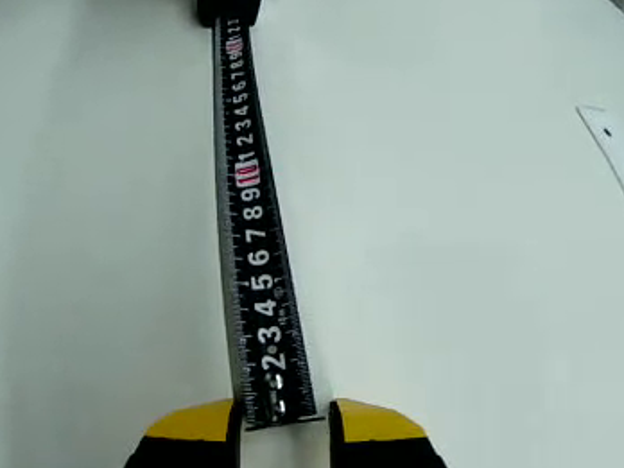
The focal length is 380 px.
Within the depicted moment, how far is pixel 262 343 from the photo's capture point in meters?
0.126

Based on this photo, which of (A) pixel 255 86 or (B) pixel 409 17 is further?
(B) pixel 409 17

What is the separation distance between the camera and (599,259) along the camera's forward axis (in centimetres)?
18.2

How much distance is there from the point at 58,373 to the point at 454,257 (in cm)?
17.8

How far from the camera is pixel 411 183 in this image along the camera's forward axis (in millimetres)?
183

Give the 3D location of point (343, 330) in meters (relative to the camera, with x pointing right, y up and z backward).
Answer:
(0.012, -0.038, -0.145)

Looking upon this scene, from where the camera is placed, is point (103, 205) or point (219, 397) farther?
point (103, 205)

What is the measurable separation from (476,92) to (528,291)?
0.141 meters

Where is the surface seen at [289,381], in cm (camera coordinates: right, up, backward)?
(-0.7, -4.9, -12.0)

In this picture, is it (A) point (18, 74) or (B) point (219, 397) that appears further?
(A) point (18, 74)

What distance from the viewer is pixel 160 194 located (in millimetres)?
161

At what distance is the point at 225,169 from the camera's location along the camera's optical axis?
0.534 ft

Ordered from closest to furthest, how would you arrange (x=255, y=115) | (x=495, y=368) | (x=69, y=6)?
(x=495, y=368) < (x=255, y=115) < (x=69, y=6)

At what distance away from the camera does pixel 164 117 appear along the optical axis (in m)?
0.182

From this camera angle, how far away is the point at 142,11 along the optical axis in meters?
0.230

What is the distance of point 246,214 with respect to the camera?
15.1cm

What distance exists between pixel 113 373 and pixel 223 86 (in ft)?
0.491

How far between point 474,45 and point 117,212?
11.23 inches

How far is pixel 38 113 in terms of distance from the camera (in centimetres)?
17.4

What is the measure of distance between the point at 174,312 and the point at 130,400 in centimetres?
3.9

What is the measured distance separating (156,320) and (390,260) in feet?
0.327

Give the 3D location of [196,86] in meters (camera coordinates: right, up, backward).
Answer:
(-0.064, 0.083, -0.195)

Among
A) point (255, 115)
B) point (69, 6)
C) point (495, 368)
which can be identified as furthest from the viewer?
point (69, 6)
